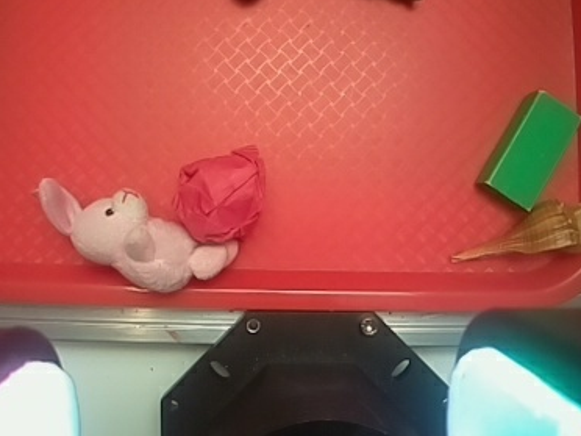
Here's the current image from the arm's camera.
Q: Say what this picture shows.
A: It shows a gripper's view of a red tray with a soft toy rabbit, crumpled red paper, a green block and a seashell on it.
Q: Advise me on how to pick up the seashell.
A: Grip it gently around its thicker part, since the narrow tip could snap.
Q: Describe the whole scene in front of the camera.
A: A red tray with a textured surface holds a pale plush rabbit lying on its back, a crumpled ball of red paper, a green block and a brown spiral seashell. Some dark objects are just visible at the top edge. Black gripper hardware and two glowing fingertips show along the bottom of the view.
Q: Range to the tray at column 55, row 21? (in centimetres)
A: 27.0 centimeters
